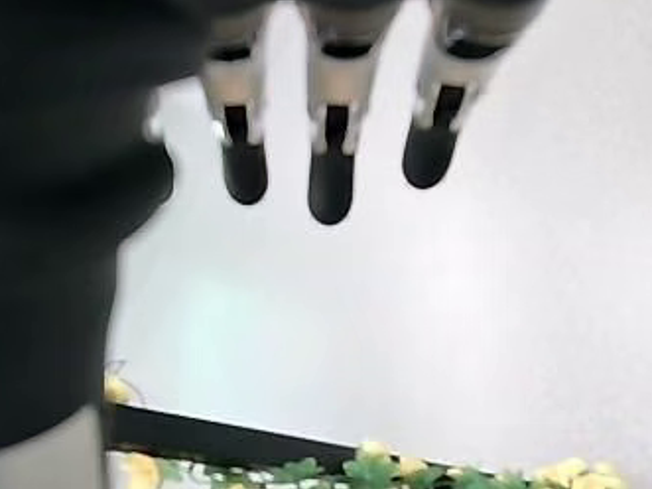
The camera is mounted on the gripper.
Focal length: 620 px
[request] The spot at pixel 105,160 closer than the spot at pixel 552,249?
[reply] yes
[request] Measure how far the spot at pixel 148,68 and the spot at pixel 105,160 are from each other. Round it. Reply in plain English.
[reply] As the crow flies, the spot at pixel 148,68 to the spot at pixel 105,160 is 1cm.
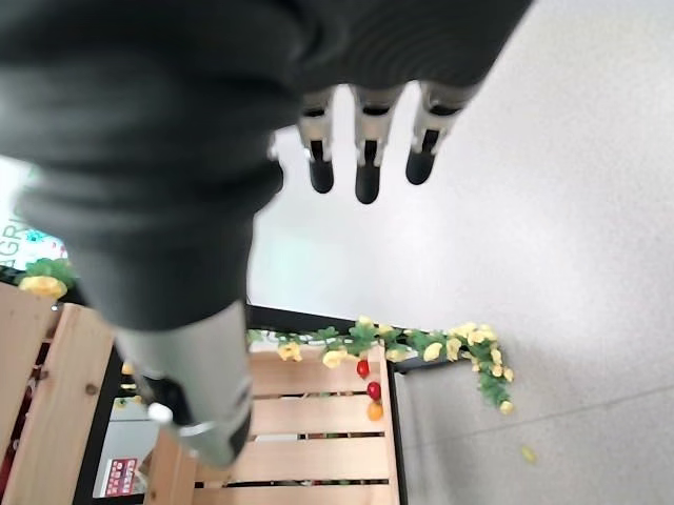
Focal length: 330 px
[request] The spot at pixel 665,237 closer than the spot at pixel 205,179?
[reply] no
[request] Measure how far the spot at pixel 36,290 and the spot at pixel 205,179 are from each other. Round it. Reply in plain English.
[reply] As the crow flies, the spot at pixel 36,290 to the spot at pixel 205,179 is 40cm.
